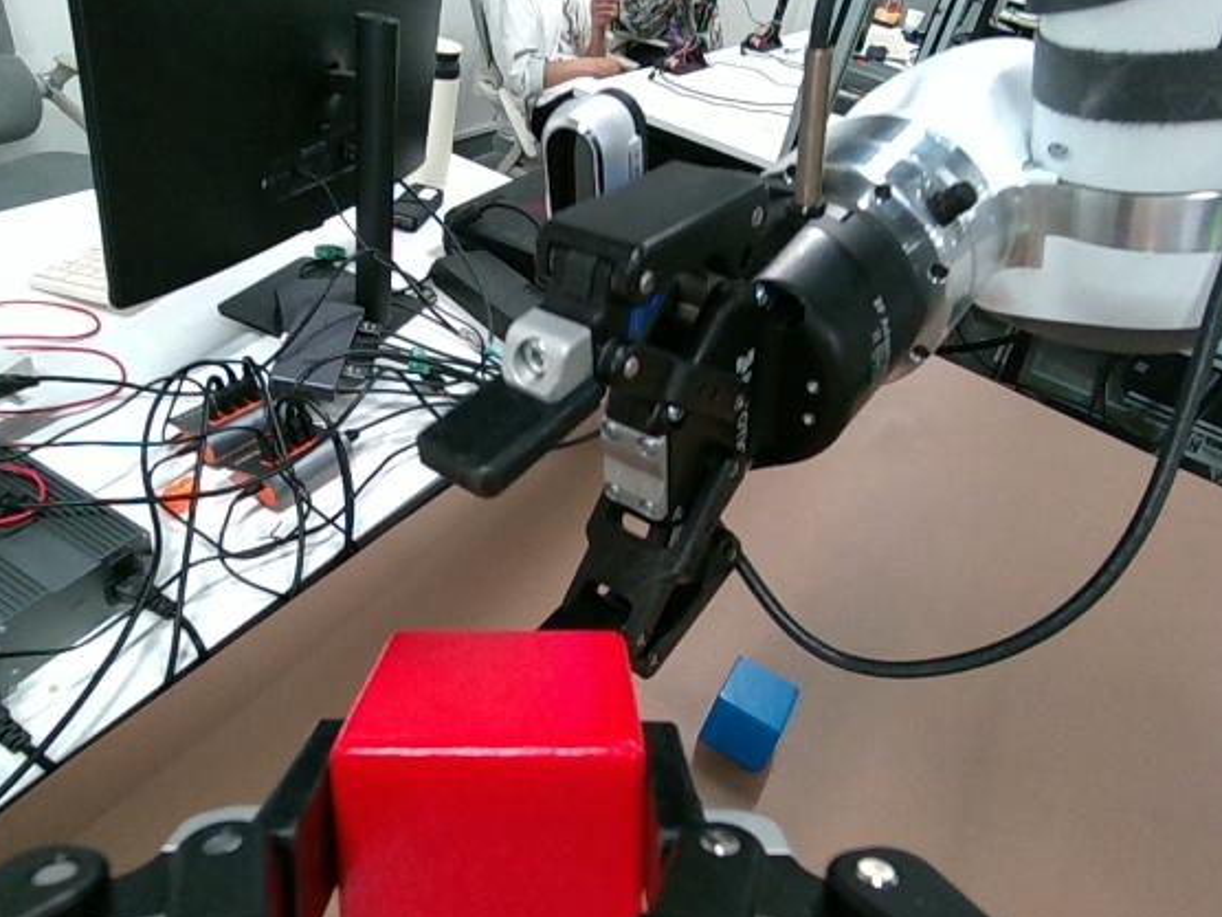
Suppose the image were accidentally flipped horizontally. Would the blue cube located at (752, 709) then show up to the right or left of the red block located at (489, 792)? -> Left.
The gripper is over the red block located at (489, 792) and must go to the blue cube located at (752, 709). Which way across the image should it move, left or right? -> Right.
